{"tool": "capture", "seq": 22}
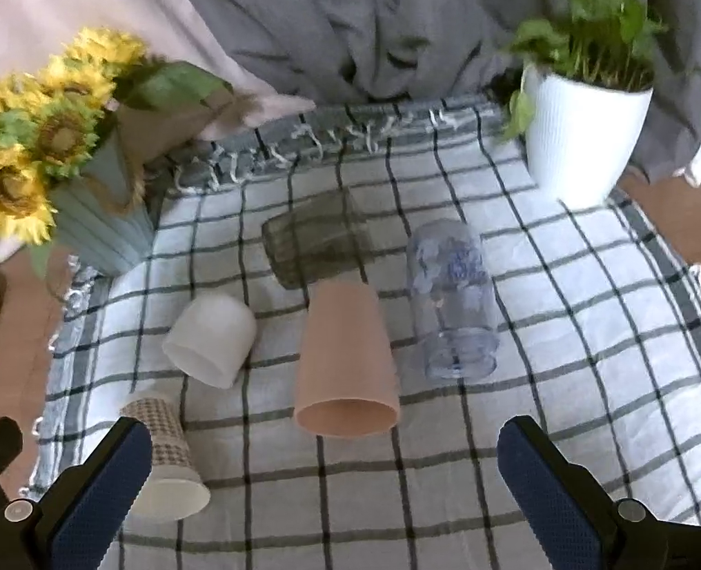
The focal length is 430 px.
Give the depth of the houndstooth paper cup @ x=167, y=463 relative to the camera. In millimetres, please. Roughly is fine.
261 millimetres
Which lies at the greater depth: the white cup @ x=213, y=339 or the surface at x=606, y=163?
the surface at x=606, y=163
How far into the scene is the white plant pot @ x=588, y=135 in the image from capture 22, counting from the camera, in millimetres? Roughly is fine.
343 millimetres
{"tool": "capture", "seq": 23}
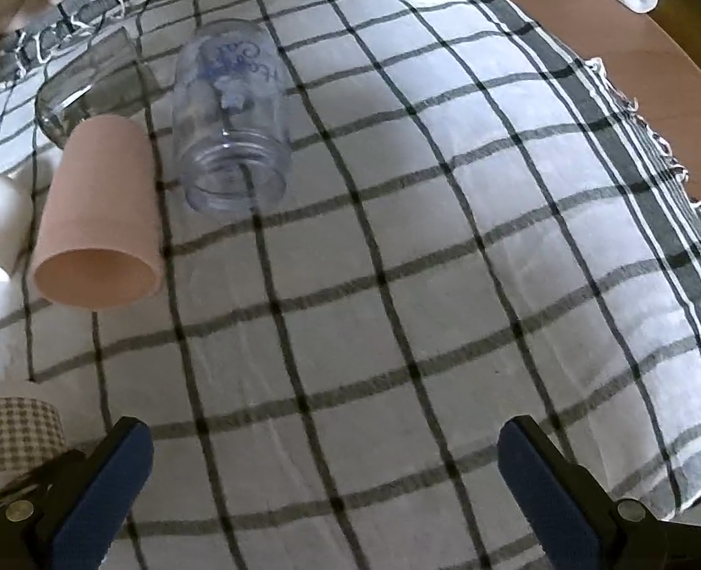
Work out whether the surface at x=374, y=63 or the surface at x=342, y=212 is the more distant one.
the surface at x=374, y=63
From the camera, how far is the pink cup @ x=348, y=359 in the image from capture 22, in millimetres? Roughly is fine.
281 millimetres
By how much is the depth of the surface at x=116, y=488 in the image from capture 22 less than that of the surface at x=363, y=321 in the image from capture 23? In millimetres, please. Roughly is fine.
138 millimetres
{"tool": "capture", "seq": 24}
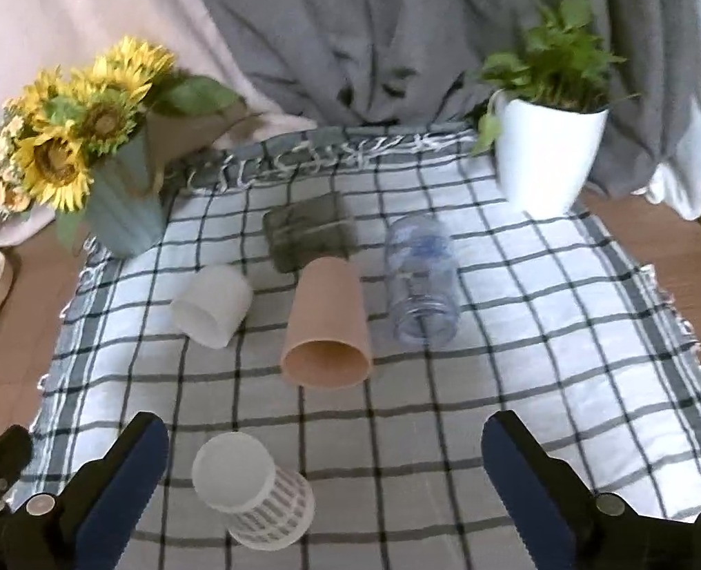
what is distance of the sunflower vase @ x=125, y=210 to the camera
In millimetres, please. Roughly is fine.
470 millimetres
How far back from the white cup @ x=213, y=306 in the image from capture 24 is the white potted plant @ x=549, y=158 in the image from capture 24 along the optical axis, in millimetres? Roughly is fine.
62 millimetres
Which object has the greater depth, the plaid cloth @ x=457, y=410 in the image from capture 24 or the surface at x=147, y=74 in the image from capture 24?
the surface at x=147, y=74 in the image from capture 24
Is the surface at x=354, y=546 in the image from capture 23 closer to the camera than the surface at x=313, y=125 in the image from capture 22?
yep
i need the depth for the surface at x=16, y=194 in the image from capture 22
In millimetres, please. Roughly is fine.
277 millimetres
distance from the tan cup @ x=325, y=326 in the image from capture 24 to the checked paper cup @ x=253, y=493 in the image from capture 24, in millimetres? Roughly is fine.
144 millimetres
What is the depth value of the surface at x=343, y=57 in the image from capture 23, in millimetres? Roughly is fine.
291 millimetres
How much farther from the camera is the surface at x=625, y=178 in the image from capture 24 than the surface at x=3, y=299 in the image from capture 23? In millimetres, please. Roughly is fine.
255 millimetres
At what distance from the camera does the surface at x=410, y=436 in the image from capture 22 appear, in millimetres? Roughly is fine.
306 millimetres
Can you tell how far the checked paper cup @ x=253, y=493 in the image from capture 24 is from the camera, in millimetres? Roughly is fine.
222 millimetres
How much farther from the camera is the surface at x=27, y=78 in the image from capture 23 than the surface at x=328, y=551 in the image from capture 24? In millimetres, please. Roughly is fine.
72 millimetres
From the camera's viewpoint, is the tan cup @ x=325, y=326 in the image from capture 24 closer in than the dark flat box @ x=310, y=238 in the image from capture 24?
yep
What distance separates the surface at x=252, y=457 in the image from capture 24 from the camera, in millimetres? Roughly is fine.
238 millimetres
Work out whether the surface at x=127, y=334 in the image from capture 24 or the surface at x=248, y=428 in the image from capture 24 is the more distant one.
the surface at x=127, y=334 in the image from capture 24
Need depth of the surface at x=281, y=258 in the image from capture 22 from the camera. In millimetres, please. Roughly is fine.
384 millimetres
